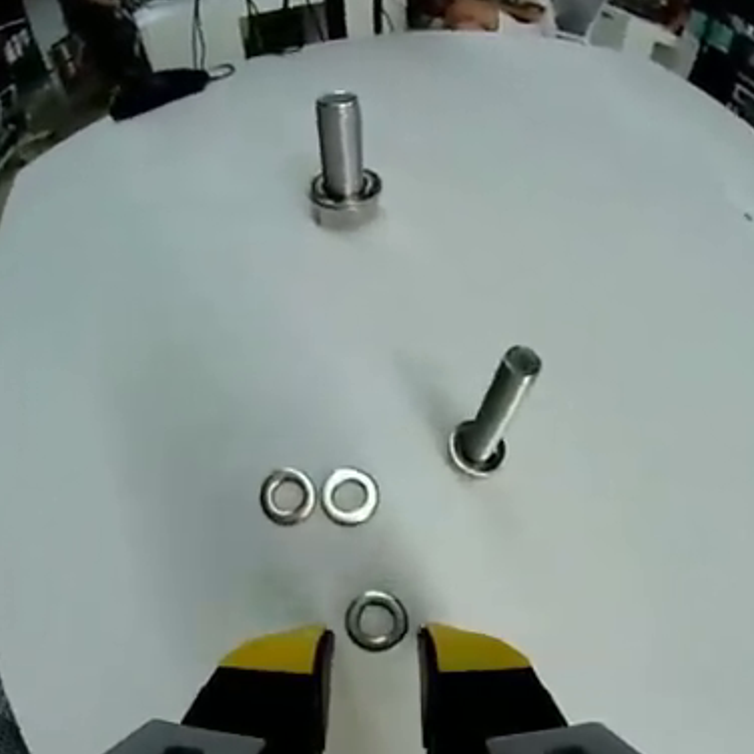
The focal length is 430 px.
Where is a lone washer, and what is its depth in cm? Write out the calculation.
Position in the image: (378, 620)
Edges: (345, 621), (408, 621)
Size in the image = 408 - 345 = 63 px
Actual size ~ 1.9 cm
Depth = focal length * actual size / size in the image = 430 * 1.9 / 63 = 13.0 cm
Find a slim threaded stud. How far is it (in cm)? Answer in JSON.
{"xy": [496, 410], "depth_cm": 10.3}
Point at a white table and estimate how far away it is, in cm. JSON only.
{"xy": [684, 562], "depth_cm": 12.1}
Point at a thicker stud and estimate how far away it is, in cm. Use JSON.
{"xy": [341, 153], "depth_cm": 15.4}
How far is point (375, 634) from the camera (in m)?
0.121
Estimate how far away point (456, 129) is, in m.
0.232
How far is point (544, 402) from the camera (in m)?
0.148
